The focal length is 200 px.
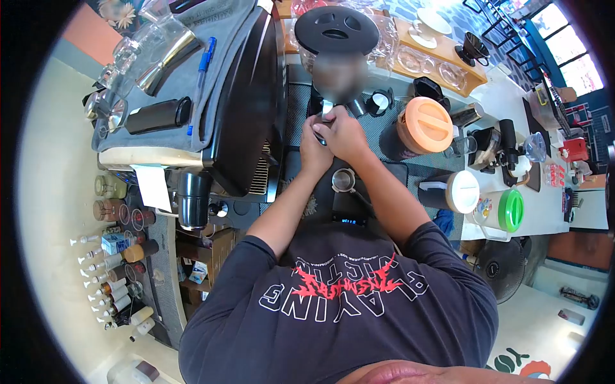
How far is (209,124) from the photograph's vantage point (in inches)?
6.88

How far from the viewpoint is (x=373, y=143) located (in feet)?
2.256

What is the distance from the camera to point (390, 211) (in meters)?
0.414

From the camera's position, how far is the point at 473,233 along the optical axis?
0.700 m

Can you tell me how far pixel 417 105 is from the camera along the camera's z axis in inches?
16.75

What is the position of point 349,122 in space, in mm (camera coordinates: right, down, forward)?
(68, -157, 437)

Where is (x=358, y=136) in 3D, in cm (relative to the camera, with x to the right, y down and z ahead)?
(8.7, -12.3, 43.4)

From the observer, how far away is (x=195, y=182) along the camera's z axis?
8.61 inches

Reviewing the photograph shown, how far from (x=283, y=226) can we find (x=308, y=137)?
9.44 inches

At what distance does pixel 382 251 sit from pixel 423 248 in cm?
8.6

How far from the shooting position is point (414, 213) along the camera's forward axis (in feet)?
1.317

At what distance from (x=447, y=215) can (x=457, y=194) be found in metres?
0.234

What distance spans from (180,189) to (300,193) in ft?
0.995

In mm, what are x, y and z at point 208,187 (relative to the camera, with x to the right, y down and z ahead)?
(-152, -4, 235)

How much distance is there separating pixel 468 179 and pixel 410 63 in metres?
0.445

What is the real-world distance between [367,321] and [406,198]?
29.3 cm

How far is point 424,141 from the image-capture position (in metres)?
0.440

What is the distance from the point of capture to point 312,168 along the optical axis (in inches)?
19.70
